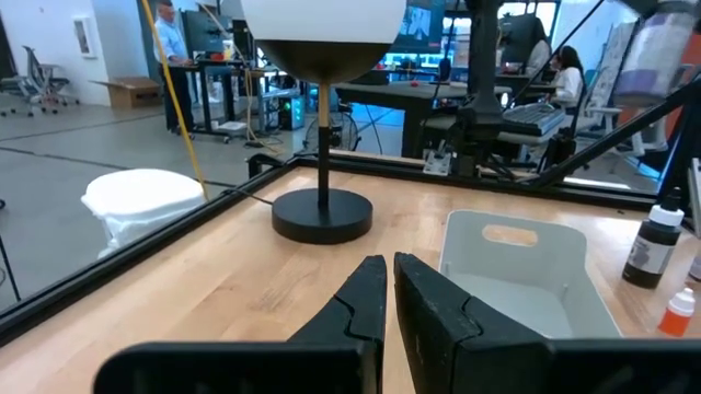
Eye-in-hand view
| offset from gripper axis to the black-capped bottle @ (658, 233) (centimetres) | 32 to the right / 11 down |
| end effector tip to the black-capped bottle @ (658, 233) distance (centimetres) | 43 |
